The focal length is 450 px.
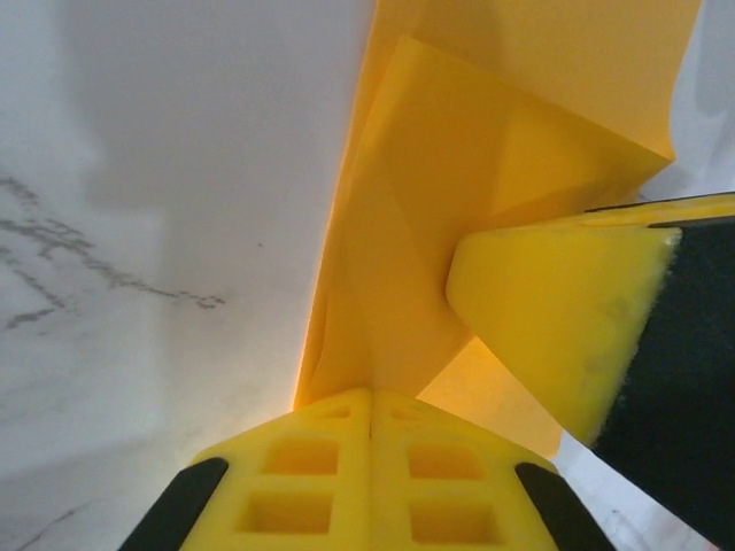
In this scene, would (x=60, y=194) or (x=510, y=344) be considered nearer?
(x=60, y=194)

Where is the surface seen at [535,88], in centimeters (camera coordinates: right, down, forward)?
(3.5, -3.8, 9.2)

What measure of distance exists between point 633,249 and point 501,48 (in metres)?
0.046

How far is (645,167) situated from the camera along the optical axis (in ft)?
0.403

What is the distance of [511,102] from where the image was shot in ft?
0.292

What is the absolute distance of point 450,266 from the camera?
9.3 cm

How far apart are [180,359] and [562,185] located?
89 millimetres

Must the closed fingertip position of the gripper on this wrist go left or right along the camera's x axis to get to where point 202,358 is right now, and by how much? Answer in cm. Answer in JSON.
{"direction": "left", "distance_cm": 2.7}

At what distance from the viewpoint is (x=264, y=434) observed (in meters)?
0.071

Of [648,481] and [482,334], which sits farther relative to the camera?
[482,334]

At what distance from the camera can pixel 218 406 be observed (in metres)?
0.075

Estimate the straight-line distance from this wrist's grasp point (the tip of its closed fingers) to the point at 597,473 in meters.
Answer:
0.121

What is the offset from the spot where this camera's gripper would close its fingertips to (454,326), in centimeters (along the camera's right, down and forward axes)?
(1.8, -1.8, 0.4)

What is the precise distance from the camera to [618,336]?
64mm

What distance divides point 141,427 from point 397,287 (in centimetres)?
4.9

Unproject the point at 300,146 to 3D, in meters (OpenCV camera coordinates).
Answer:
(-0.010, -0.020, 0.070)

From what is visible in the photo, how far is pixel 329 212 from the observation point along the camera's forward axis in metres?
0.076

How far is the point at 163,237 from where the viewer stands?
6.3 cm

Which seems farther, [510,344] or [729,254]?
[510,344]

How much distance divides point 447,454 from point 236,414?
3.6 centimetres

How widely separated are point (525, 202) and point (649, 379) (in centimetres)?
4.8

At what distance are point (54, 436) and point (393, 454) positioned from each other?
0.157 ft

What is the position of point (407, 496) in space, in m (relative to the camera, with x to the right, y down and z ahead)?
(0.005, 0.028, 0.056)

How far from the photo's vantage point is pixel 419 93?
77mm

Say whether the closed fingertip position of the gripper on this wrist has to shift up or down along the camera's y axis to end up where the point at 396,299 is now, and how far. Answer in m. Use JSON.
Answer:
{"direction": "up", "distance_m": 0.025}
